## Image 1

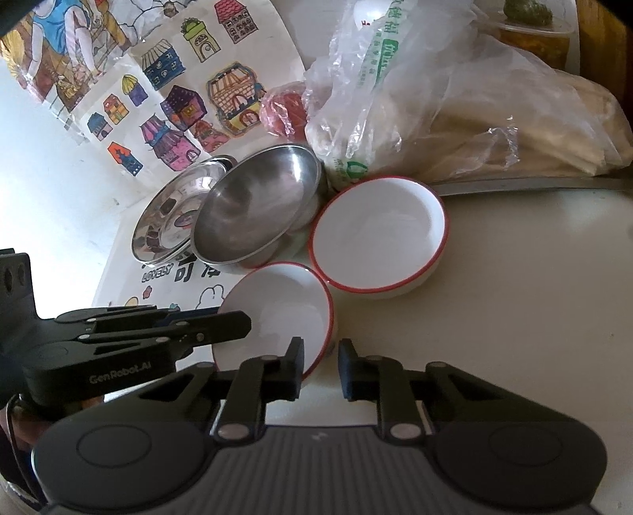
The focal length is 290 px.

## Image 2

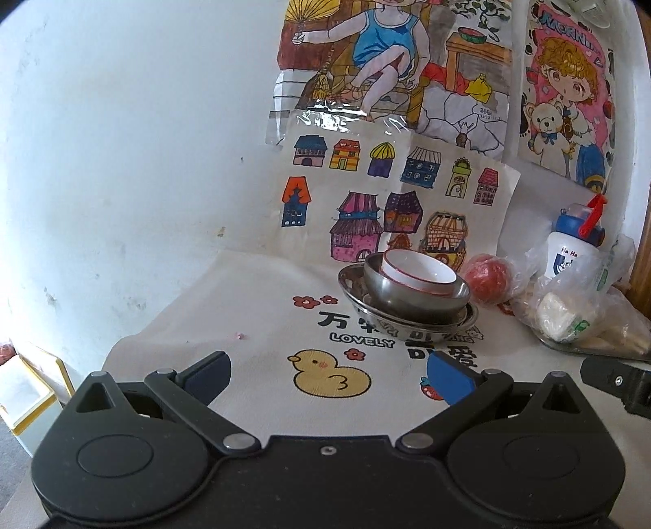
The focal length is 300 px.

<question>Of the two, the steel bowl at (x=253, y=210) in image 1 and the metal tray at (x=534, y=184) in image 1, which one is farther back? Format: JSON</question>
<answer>{"estimate": "steel bowl"}</answer>
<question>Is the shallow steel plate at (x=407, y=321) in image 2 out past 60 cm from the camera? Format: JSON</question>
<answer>{"estimate": false}</answer>
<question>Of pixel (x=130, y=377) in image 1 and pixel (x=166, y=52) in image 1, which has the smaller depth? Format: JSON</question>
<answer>{"estimate": "pixel (x=130, y=377) in image 1"}</answer>
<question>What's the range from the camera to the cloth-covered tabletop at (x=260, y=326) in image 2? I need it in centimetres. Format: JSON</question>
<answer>{"estimate_cm": 29.7}</answer>
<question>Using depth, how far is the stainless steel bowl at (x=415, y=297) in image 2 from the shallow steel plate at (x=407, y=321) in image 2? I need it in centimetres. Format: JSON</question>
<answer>{"estimate_cm": 2.7}</answer>
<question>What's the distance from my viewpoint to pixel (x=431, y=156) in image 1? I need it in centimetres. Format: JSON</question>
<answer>{"estimate_cm": 17.8}</answer>
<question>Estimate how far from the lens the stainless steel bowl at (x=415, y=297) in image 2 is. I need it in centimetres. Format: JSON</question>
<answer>{"estimate_cm": 28.7}</answer>
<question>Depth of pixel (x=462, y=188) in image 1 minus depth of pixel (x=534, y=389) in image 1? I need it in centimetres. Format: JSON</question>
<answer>{"estimate_cm": 6.4}</answer>
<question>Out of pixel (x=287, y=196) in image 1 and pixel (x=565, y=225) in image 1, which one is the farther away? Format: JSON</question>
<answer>{"estimate": "pixel (x=287, y=196) in image 1"}</answer>
